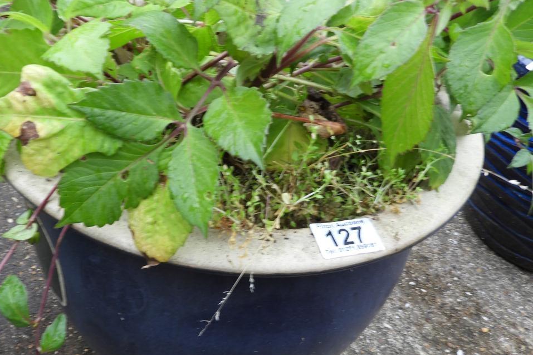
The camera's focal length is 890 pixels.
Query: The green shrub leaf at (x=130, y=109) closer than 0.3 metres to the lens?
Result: no
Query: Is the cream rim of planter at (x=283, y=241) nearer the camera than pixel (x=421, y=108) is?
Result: no
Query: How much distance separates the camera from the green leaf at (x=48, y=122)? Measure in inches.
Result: 29 inches
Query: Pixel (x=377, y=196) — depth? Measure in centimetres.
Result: 83 centimetres
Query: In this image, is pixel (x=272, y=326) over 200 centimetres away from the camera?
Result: no
